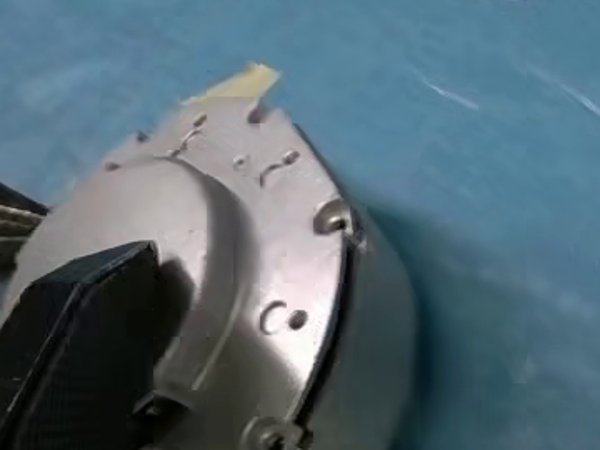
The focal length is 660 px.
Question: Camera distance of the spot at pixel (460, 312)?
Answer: 13.5 centimeters

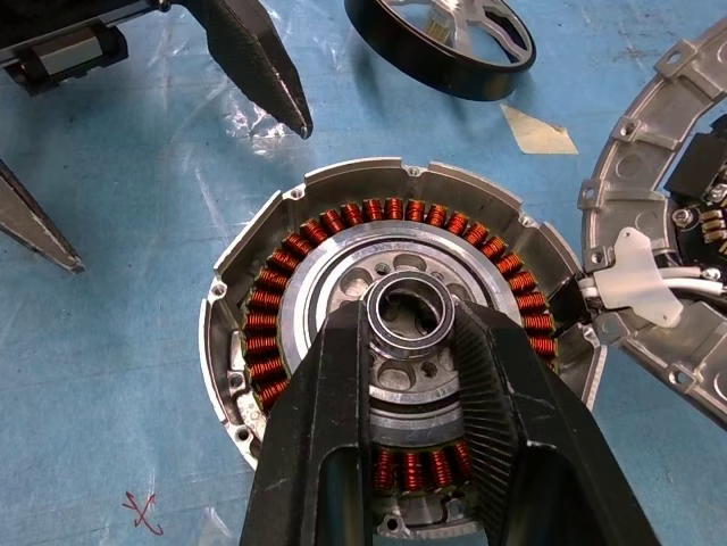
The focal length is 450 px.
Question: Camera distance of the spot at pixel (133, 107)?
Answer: 18.0 centimeters

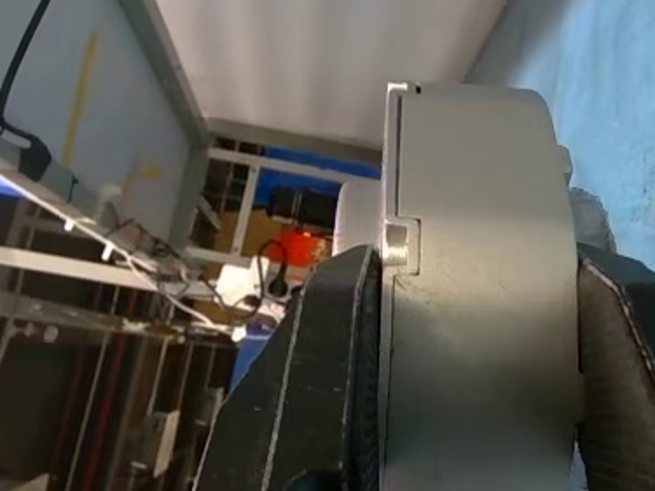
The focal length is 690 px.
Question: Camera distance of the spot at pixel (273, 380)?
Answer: 7.1 centimeters

